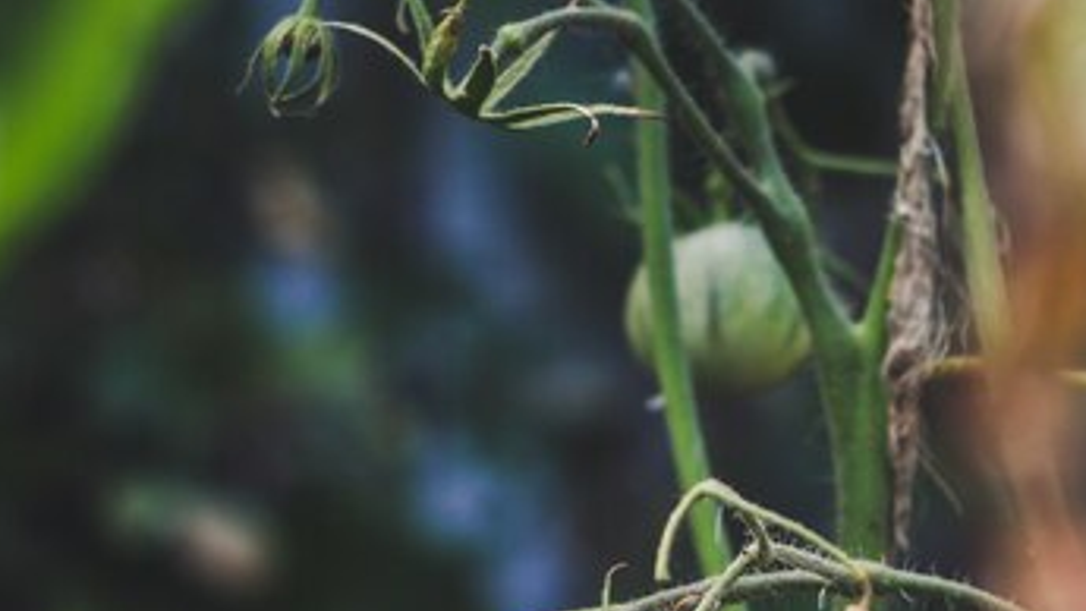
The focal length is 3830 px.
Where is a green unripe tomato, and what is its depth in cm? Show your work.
Position in the image: (728, 310)
Opposite edges: (675, 247), (785, 376)
Size in pixels = √((785 − 675)² + (376 − 247)²) = 170 px
Physical size ≈ 4.2 cm
Depth = focal length × physical size ÷ size in pixels = 3830 × 4.2 ÷ 170 = 94.6 cm
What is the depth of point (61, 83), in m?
0.452
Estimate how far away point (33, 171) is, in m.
0.455
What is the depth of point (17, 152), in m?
0.455
